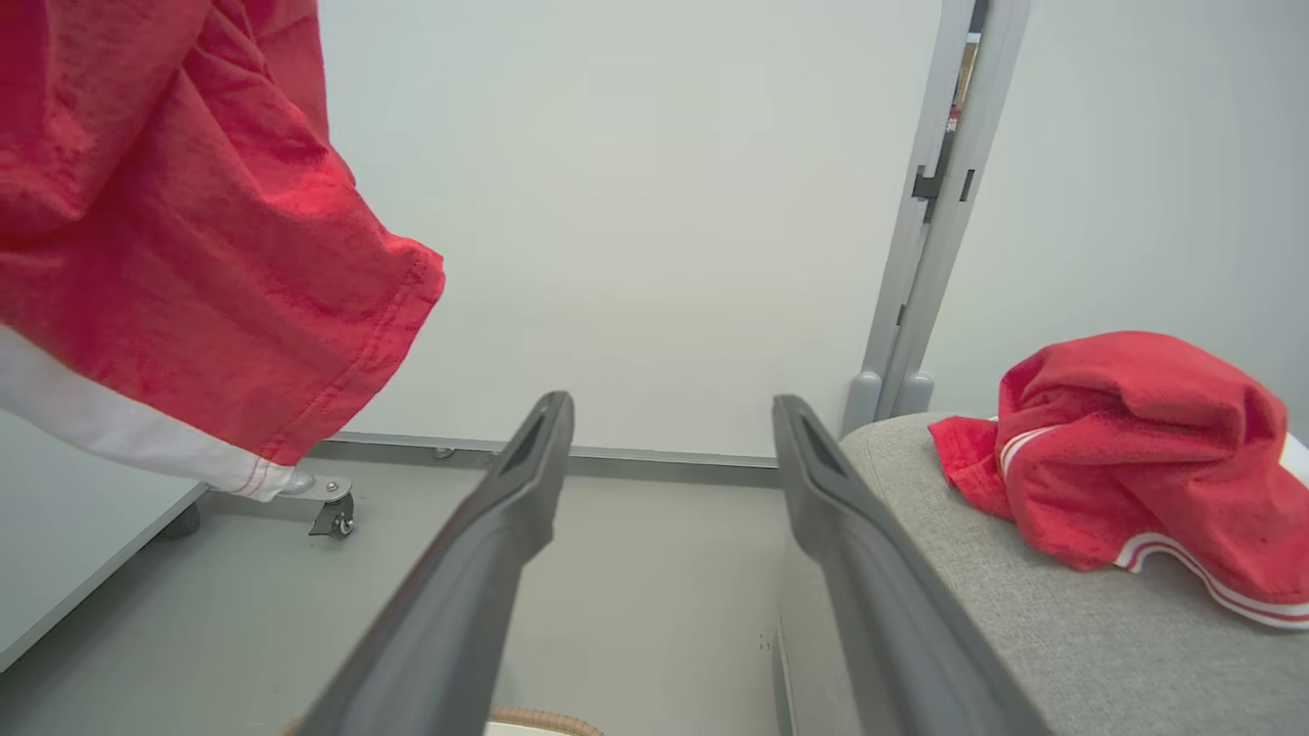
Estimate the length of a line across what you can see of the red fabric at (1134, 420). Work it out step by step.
True span ≈ 12.5 cm
Edges: (1110, 563), (1150, 334)
Span in pixels = sqrt((1150 - 1110)^2 + (563 - 334)^2) = 232 px
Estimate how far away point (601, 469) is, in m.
0.874
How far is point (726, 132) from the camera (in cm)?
56.4
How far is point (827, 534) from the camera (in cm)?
8.6
